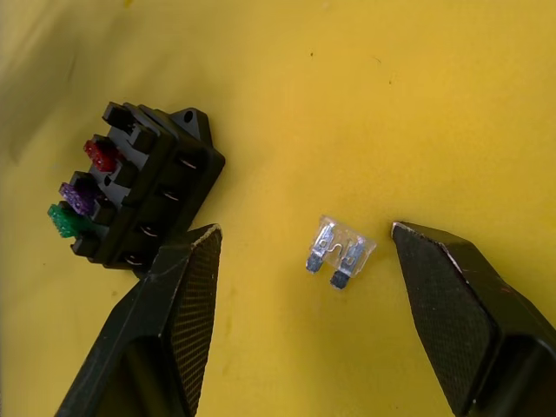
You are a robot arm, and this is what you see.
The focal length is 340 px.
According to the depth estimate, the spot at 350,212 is 10.8 centimetres from the camera.
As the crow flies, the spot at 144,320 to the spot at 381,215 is 7.2 centimetres.
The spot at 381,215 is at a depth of 10.3 centimetres.
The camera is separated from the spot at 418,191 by 9.9 centimetres.
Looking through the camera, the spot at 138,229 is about 14.1 centimetres away.
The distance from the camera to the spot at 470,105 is 9.6 centimetres.
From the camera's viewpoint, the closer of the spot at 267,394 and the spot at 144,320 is the spot at 144,320.
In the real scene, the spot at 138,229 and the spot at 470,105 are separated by 12.7 centimetres, point to point.
